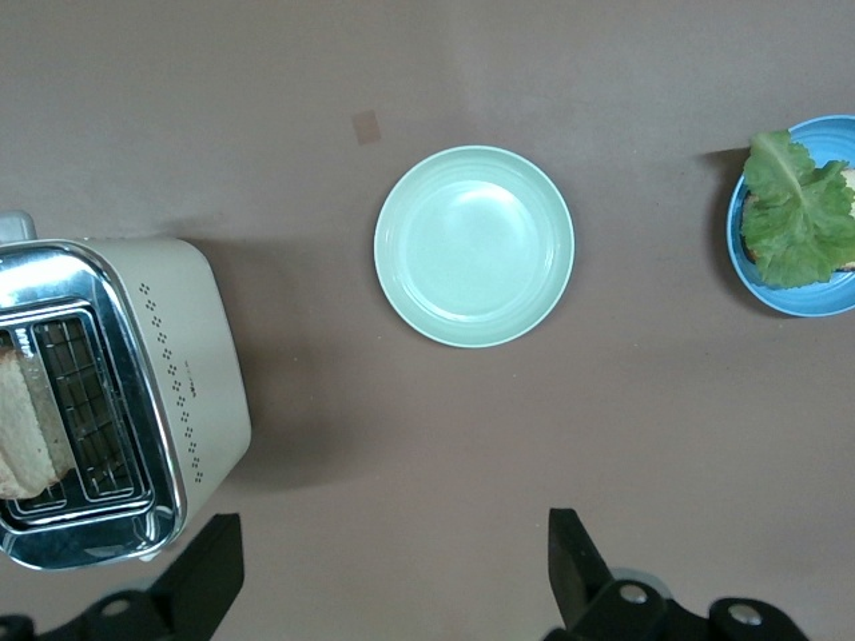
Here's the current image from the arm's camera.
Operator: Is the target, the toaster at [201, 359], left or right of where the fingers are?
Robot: Left
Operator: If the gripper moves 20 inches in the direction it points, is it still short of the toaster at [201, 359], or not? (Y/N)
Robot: N
